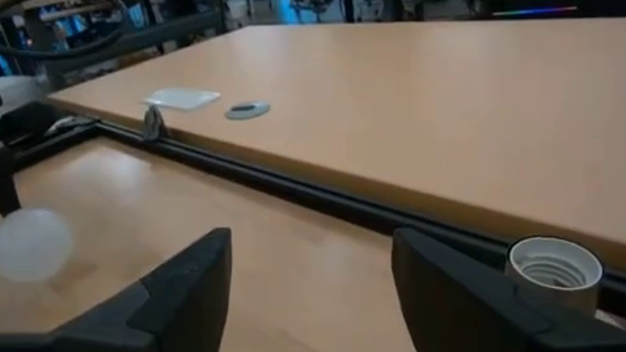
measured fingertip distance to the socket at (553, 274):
7 inches
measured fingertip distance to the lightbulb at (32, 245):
12 inches
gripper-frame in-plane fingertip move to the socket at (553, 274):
right: 5 inches, down: 3 inches
